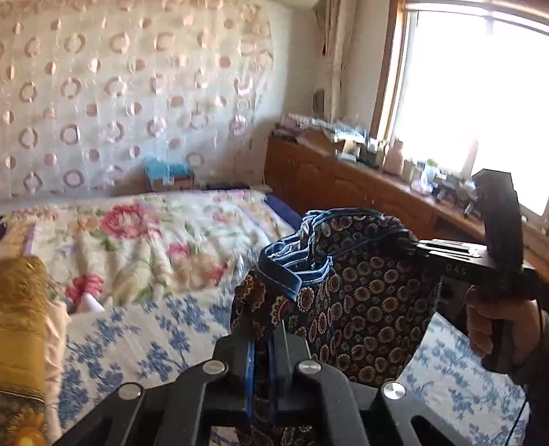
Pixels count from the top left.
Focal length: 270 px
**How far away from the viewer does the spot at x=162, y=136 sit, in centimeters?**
177.8cm

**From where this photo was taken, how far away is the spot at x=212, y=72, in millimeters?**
1733mm

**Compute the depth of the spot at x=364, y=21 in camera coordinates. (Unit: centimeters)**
165.0cm

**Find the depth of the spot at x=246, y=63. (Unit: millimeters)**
1826mm

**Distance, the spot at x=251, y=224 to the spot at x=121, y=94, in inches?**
51.0in

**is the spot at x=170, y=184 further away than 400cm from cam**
no

